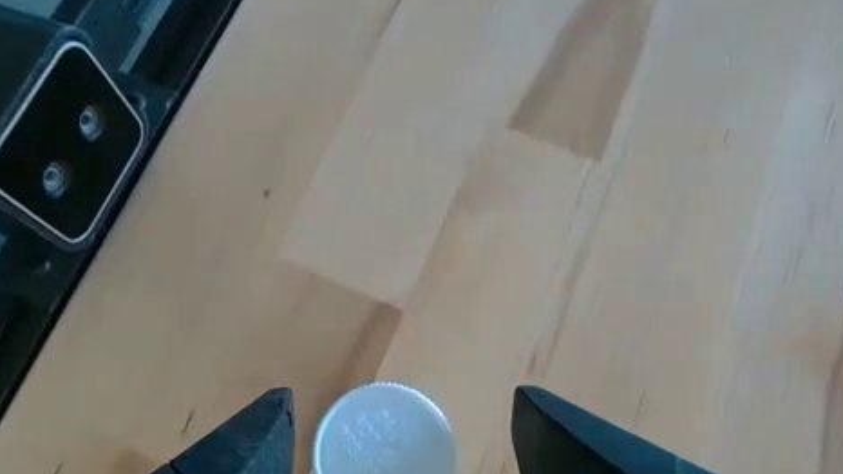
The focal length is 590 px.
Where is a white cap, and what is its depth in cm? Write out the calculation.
Pixel: (384, 456)
Edge pixels: (313, 455), (456, 455)
Size in pixels = 456 - 313 = 143 px
Physical size ≈ 2.6 cm
Distance from the camera = focal length × physical size / size in pixels = 590 × 2.6 / 143 = 10.7 cm
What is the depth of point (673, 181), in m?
0.18
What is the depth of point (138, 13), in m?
0.18
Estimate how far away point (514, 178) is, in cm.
18.5
